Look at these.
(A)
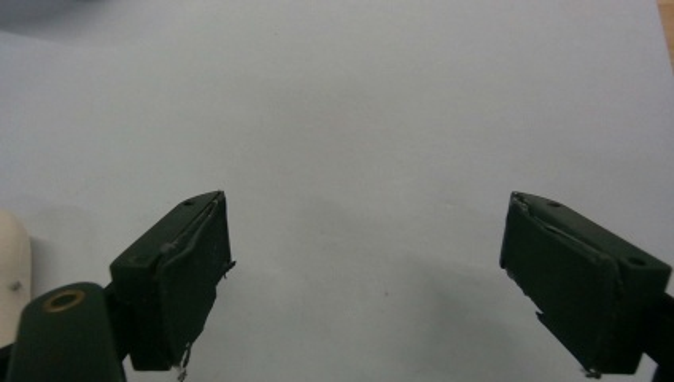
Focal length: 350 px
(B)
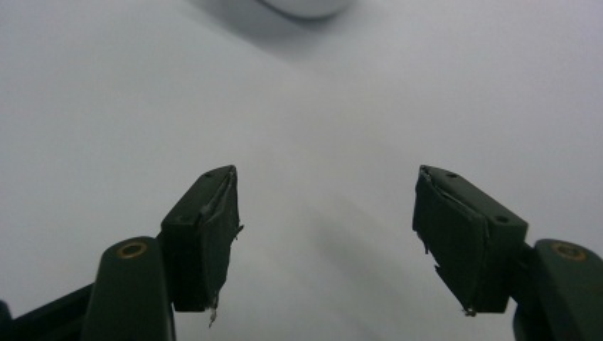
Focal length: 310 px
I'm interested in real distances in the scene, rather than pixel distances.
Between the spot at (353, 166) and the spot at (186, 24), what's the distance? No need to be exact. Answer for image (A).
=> 125 mm
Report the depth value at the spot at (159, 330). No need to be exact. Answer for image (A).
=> 64 mm
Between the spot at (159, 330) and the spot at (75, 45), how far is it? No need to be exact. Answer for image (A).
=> 183 mm
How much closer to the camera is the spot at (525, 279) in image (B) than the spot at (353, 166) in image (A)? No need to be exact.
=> 81 mm
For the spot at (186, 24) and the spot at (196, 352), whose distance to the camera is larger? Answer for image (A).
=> the spot at (186, 24)
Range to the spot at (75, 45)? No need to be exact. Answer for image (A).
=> 177 mm
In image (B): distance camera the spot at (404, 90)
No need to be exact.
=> 194 mm
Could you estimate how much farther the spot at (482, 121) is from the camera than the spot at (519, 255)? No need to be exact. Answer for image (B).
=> 116 mm
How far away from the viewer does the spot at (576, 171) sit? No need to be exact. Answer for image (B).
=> 169 mm
